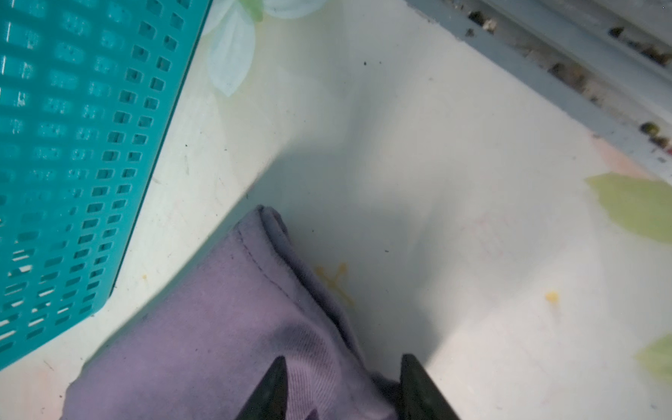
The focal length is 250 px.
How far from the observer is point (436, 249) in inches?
4.64

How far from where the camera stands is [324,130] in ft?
0.441

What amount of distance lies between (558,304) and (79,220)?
0.242 meters

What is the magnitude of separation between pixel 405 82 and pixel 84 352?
32.7 centimetres

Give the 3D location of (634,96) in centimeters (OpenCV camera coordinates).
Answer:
(12.5, -4.4, 10.7)

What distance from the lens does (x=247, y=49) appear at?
14.8 cm

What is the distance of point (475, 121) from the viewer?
0.111m

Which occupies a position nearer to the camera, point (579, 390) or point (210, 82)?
point (579, 390)

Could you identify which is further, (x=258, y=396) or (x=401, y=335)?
(x=401, y=335)

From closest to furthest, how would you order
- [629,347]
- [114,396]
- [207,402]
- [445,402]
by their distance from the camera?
[445,402]
[629,347]
[207,402]
[114,396]

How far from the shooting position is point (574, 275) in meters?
0.101

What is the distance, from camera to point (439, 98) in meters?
0.115

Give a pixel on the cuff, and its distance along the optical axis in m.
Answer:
(227, 319), 0.137 m

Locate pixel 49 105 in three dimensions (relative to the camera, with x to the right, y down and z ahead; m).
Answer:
(-0.119, -0.040, 0.107)

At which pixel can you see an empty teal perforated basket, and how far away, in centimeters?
(50, 143), 11.4 centimeters

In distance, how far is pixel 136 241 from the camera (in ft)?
0.622

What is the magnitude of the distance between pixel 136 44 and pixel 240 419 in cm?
15.8

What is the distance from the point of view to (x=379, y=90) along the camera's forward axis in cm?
12.4

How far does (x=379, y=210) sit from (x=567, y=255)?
0.254ft
